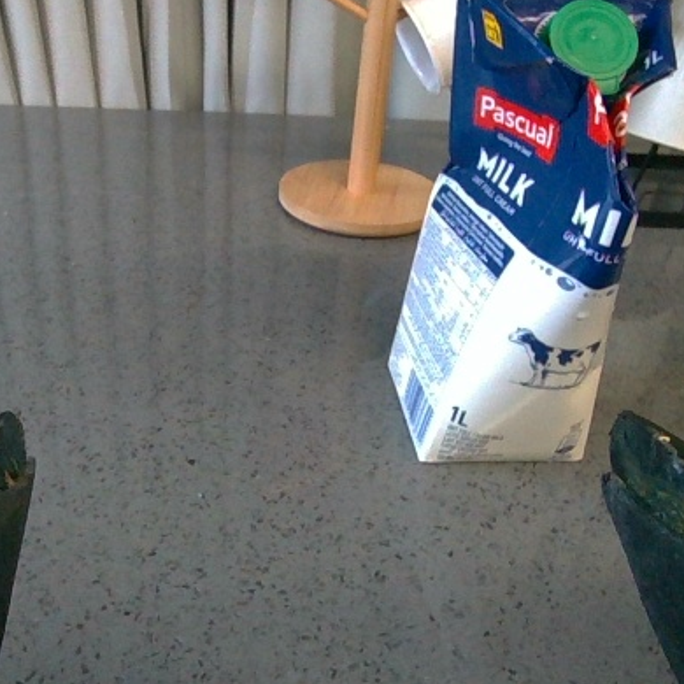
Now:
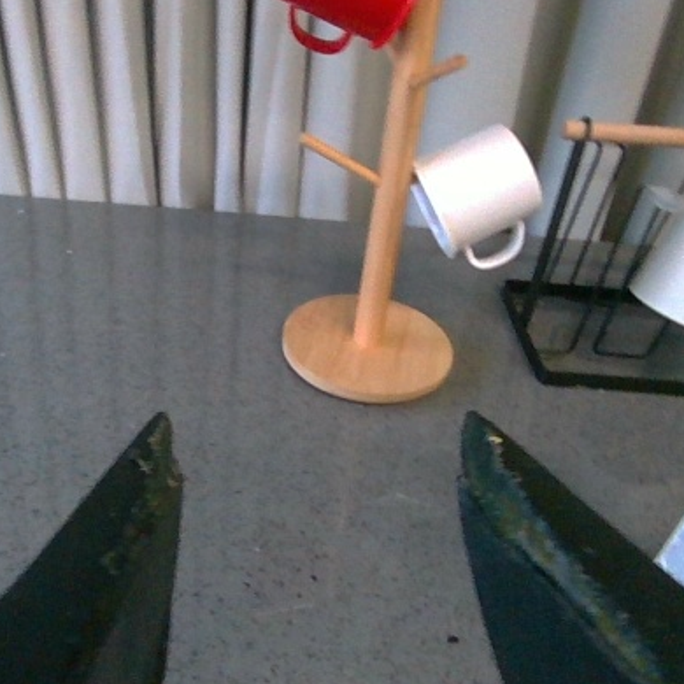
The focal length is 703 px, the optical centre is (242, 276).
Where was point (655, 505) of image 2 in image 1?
[645, 301]
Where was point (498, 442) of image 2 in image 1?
on the gripper
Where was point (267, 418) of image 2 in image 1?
[268, 250]
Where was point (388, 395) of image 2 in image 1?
[385, 227]
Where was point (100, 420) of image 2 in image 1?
[106, 255]
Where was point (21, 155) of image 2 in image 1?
[10, 61]
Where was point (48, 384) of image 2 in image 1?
[52, 233]
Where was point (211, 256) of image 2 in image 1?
[203, 143]
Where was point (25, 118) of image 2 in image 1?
[13, 19]
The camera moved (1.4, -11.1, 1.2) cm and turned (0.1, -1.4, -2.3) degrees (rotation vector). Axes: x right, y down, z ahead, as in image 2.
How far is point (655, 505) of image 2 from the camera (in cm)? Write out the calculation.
Same point in image 1: (645, 301)
Lens distortion: small
Without the rotation = (645, 301) rotated by (-0.1, 1.4, 2.3) degrees = (667, 319)
Parallax in y = 319 − 505 = -186 px
Pixels from centre = 319 − 276 = 43 px
Depth = (focal length × move down − pixels from centre × move ahead) / parallax = (703 × (-11.1) − 43 × 1.2) / (-186) = (-7803.3 − 51.6) / (-186) = -7854.9 / (-186) = 42.2 cm
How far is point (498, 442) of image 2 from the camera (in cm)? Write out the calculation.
Same point in image 1: it moves with the camera, so can't triangulate
Depth ≈ 8.6 cm
